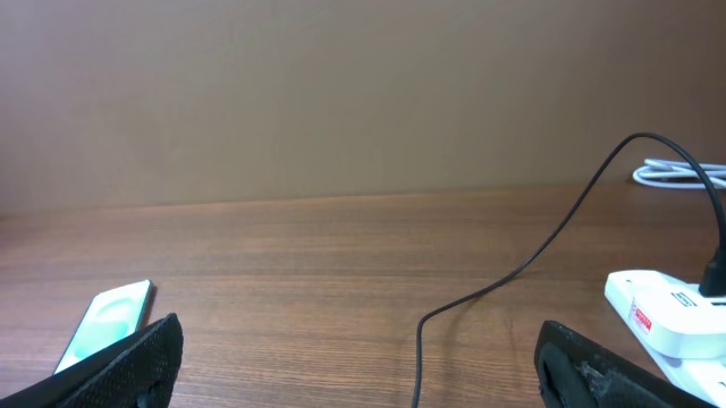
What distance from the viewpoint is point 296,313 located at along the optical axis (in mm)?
382

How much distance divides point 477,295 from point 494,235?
0.404 feet

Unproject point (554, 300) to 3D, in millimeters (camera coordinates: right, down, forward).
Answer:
(187, 94, 352)

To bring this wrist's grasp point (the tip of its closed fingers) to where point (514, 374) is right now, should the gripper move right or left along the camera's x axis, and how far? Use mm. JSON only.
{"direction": "right", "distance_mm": 122}

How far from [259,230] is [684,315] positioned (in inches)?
19.45

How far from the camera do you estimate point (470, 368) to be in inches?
11.68

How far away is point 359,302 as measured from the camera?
1.270ft

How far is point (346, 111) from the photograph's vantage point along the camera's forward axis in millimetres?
583

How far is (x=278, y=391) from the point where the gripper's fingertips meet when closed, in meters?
0.25

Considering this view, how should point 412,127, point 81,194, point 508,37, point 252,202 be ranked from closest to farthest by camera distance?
point 508,37 < point 412,127 < point 252,202 < point 81,194

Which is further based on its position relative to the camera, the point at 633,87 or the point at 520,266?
the point at 633,87

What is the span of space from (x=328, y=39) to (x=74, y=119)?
0.50 m

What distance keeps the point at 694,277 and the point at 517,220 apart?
187 mm

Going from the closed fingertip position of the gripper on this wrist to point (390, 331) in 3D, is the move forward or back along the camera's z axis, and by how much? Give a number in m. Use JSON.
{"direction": "forward", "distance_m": 0.250}

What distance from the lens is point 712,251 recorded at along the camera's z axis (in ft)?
1.27

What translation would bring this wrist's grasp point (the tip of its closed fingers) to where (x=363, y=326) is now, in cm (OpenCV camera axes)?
(0.4, 8.5, 25.9)

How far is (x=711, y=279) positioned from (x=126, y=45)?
784 millimetres

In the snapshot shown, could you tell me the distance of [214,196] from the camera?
0.69 meters

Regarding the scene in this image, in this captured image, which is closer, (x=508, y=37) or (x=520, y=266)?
(x=520, y=266)

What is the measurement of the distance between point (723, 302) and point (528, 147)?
12.80 inches

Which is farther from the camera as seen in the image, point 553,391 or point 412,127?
point 412,127

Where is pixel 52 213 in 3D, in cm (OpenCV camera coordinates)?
(-63.2, 2.2, 75.0)

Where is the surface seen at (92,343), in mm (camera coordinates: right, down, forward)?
(-271, 143, 369)

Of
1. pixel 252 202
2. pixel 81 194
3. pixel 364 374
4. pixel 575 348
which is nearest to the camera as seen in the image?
pixel 575 348

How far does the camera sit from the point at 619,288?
32.6cm

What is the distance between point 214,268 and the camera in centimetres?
48.4

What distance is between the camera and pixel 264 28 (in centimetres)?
54.6
